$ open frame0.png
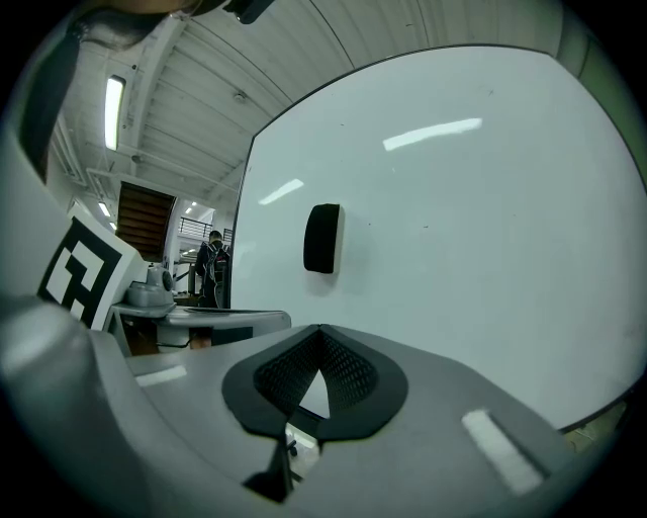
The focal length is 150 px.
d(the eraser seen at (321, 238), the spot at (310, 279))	8.0 centimetres
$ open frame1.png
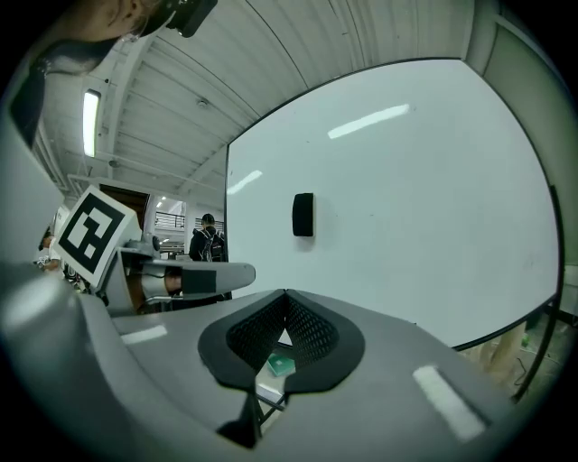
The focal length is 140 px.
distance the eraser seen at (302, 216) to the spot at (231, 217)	30.7 centimetres
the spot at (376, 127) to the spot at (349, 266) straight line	34.8 centimetres
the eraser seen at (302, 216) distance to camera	33.2 centimetres
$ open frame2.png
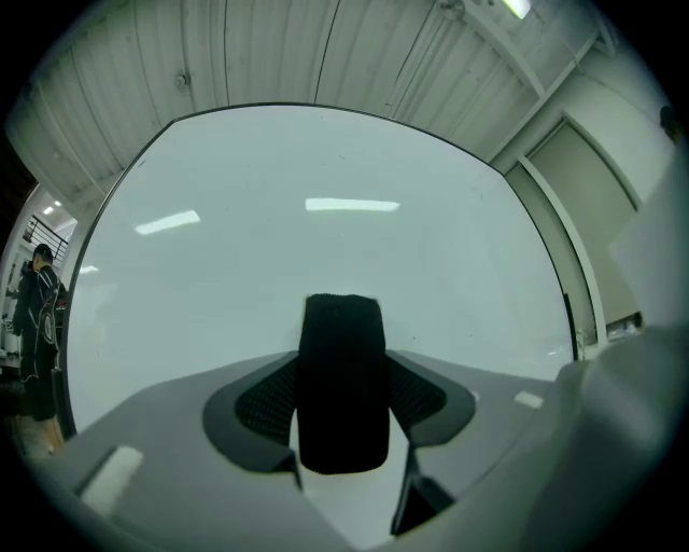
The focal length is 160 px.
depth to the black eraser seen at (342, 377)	8.9 centimetres
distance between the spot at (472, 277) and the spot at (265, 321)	22.7 centimetres
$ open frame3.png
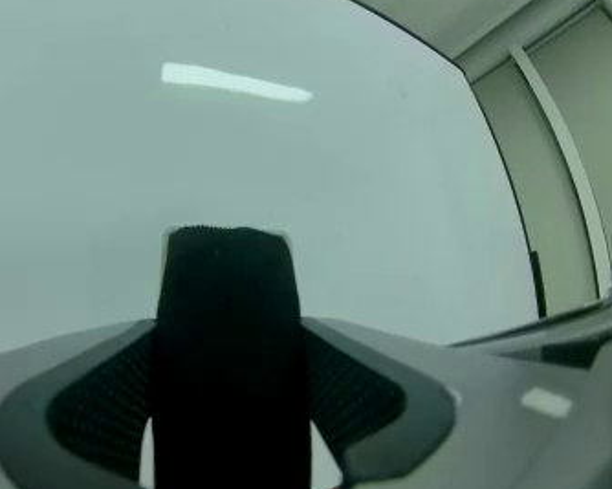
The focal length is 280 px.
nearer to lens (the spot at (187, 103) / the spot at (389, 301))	the spot at (187, 103)
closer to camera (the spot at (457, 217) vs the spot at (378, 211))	the spot at (378, 211)
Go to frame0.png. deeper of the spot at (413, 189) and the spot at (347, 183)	the spot at (347, 183)
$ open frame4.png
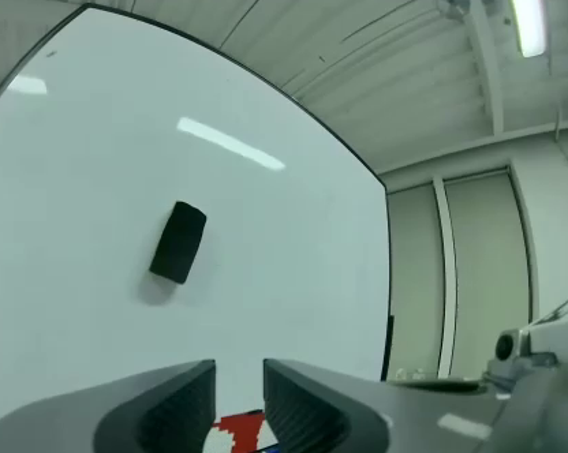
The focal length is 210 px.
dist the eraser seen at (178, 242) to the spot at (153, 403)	23.2 centimetres
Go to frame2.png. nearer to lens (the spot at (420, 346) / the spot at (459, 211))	the spot at (420, 346)
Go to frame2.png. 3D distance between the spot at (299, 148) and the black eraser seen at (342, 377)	26.6 centimetres
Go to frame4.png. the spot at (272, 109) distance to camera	48.2 centimetres
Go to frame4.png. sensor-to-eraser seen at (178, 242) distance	25.1 centimetres
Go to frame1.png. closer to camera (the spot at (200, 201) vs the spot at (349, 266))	the spot at (349, 266)
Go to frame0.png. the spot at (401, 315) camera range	18.1 centimetres
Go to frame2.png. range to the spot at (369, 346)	9.7 centimetres
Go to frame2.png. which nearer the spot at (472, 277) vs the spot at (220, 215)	the spot at (220, 215)
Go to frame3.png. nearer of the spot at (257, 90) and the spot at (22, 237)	the spot at (22, 237)
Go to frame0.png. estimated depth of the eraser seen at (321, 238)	23.1 centimetres
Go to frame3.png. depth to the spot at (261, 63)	27.2 centimetres
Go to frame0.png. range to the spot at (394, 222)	20.0 centimetres
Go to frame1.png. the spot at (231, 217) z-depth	50.2 centimetres
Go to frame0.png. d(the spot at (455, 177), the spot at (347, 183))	16.7 centimetres
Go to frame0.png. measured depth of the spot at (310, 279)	26.6 centimetres
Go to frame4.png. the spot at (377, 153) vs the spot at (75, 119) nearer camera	the spot at (75, 119)
